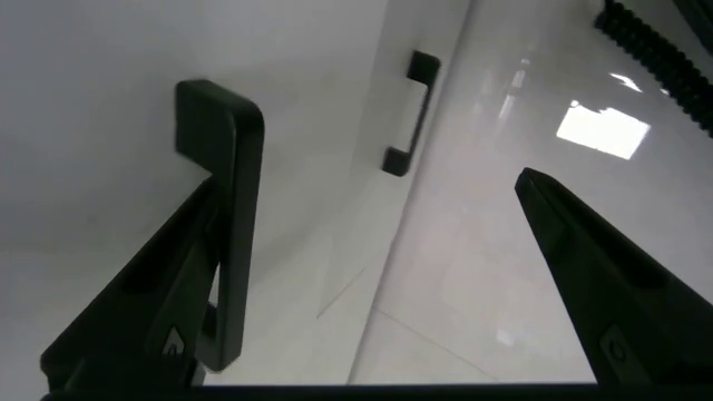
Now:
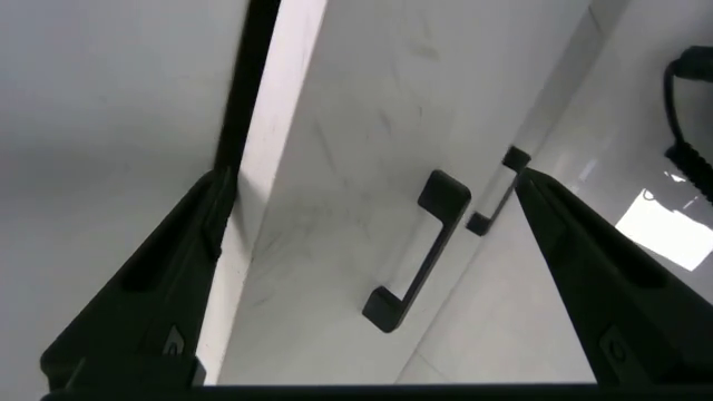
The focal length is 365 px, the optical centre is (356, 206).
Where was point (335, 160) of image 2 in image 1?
out of view
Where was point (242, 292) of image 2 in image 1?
out of view
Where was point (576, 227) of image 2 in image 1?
on the gripper
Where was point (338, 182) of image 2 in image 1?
out of view
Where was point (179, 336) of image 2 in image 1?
on the gripper
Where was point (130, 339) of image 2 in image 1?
on the gripper
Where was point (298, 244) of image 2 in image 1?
out of view
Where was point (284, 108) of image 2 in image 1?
out of view
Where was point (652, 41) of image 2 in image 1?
out of view
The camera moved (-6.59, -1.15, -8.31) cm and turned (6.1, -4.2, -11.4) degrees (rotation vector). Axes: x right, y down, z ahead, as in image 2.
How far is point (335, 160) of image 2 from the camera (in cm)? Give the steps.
Match in image 1: out of view, so can't triangulate
Estimated depth ≈ 12.5 cm
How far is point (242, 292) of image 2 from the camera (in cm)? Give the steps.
Match in image 1: out of view, so can't triangulate
Estimated depth ≈ 12.4 cm
